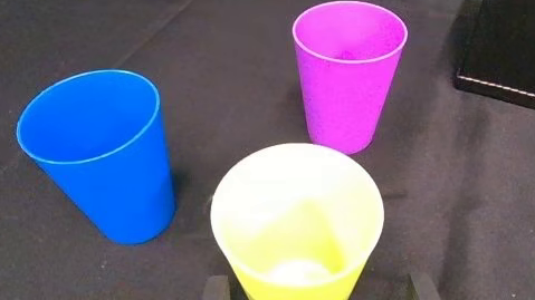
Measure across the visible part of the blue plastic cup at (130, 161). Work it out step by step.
Actual size ≈ 8.8 cm
Edges: (55, 83), (173, 205)
Size in the image = √((173 − 55)² + (205 − 83)²) = 170 px
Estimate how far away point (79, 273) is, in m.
0.235
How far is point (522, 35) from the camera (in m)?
0.283
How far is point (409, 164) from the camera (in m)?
0.284
